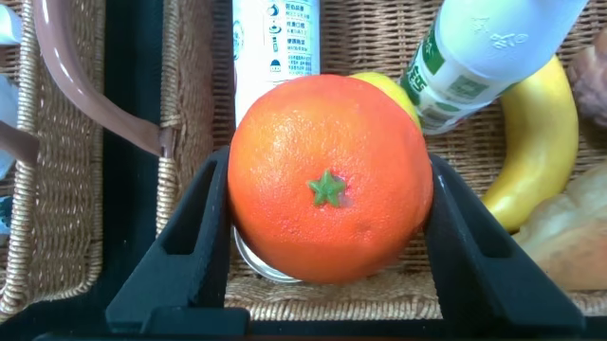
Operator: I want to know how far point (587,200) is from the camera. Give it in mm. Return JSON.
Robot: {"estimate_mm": 152}
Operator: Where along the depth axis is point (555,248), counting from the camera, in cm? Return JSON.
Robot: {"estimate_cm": 15.5}
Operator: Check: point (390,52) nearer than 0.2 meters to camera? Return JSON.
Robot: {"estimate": false}
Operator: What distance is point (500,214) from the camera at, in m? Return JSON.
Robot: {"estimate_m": 0.194}
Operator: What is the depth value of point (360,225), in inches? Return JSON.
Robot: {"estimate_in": 3.6}
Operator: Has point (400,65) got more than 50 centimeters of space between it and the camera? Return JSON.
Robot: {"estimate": false}
